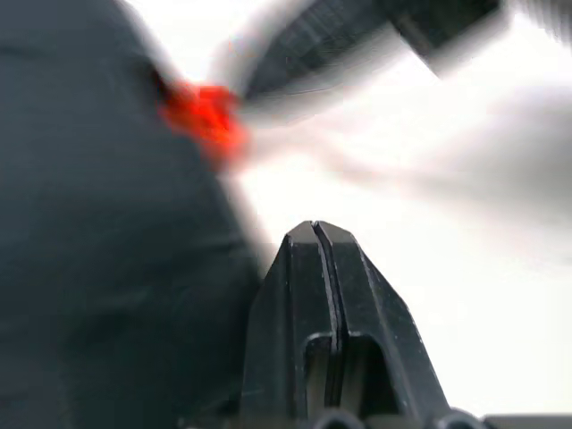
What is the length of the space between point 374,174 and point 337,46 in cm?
6.3

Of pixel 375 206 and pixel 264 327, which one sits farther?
pixel 375 206

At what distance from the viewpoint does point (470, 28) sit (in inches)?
4.17

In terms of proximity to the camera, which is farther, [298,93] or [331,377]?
[298,93]

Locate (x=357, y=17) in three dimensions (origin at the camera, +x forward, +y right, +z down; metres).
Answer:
(0.103, 0.021, -0.059)

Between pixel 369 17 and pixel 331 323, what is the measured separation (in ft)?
0.29

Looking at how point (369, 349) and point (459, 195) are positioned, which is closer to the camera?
point (369, 349)

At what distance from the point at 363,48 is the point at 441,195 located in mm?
77

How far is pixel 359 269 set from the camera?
0.07 m

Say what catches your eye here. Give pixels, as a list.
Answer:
- dark case (90,232)

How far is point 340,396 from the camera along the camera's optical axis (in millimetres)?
65

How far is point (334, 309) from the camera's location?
0.06 m

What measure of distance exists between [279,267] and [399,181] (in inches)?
4.02

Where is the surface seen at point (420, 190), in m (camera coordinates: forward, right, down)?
(0.156, 0.060, -0.011)

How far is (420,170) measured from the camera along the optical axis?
0.525ft

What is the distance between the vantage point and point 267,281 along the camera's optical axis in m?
0.07

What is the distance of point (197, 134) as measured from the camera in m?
0.13

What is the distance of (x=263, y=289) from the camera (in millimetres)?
69
